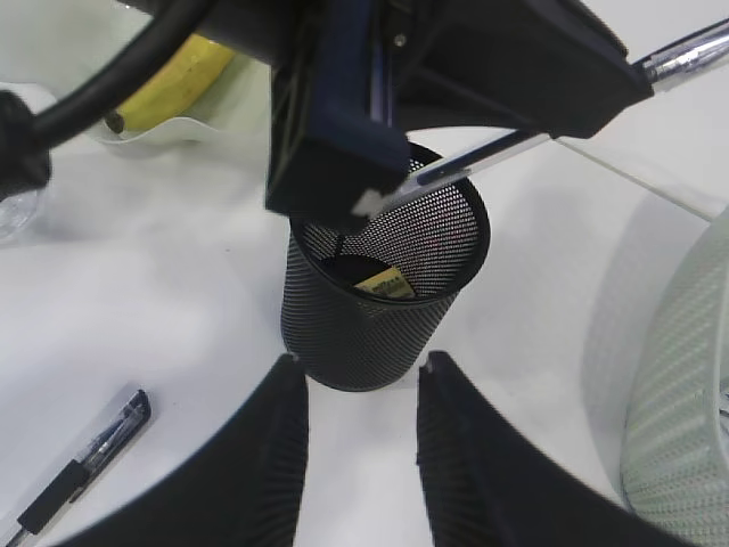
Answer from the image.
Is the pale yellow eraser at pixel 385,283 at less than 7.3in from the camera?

No.

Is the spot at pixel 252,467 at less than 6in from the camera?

Yes.

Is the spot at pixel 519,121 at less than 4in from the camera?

No.

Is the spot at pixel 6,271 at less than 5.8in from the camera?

No.

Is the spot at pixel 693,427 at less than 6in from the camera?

No.

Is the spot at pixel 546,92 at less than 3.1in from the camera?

No.

